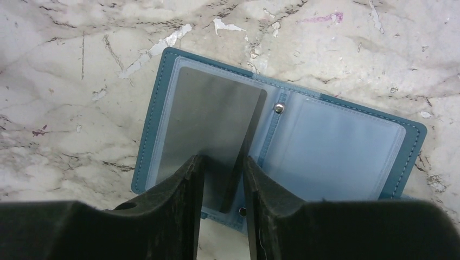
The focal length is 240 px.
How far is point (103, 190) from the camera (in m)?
0.174
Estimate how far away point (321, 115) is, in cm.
14.3
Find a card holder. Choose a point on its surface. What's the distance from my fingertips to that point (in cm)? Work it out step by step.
Where the fingertips would meet: pixel (223, 161), depth: about 14.9 cm
Card holder: pixel (334, 148), depth: about 14.4 cm
Forward = object depth - fingertip depth = 14.4 - 14.9 = -0.5 cm
Right of the fingertips: about 6.8 cm
Down from the fingertips: about -0.8 cm
Total distance = sqrt(forward^2 + right^2 + down^2) = sqrt((-0.5)^2 + 6.8^2 + (-0.8)^2) = 6.9 cm
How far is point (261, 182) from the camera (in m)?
0.098
